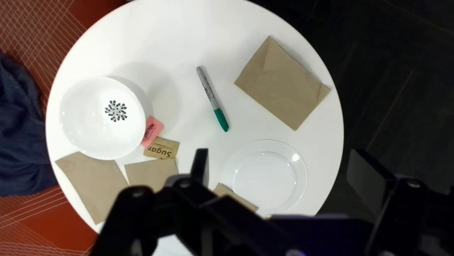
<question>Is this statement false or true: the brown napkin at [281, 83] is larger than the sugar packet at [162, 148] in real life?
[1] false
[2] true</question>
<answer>[2]</answer>
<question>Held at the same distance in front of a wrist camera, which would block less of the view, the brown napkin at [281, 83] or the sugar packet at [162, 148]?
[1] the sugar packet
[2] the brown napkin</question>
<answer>[1]</answer>
